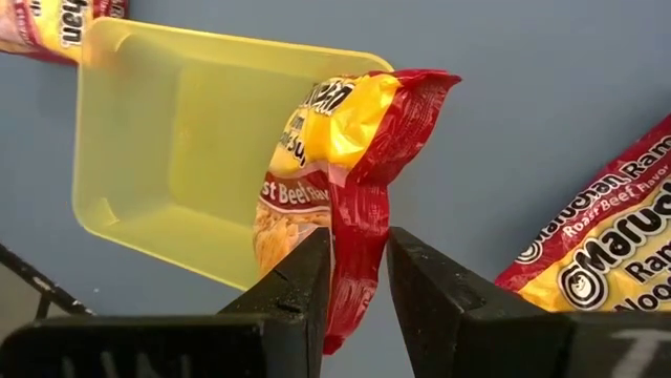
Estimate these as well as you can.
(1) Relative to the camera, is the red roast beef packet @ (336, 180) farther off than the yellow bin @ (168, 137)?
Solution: No.
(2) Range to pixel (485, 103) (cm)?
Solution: 19.3 cm.
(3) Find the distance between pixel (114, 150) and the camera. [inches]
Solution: 8.8 in.
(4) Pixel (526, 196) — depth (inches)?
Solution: 7.6 in.
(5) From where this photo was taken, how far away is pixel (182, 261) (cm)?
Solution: 20.6 cm.
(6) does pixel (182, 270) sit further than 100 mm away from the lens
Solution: Yes.
